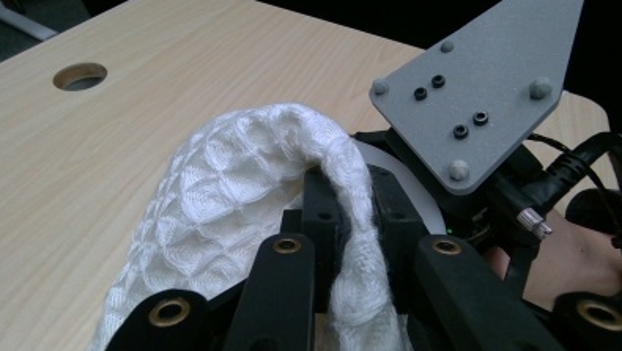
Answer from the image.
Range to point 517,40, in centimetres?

9.6

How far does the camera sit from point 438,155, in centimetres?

9.6

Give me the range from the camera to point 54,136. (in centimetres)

29.4

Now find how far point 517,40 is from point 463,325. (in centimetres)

8.4

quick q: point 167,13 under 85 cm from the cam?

yes

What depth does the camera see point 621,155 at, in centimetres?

13.1

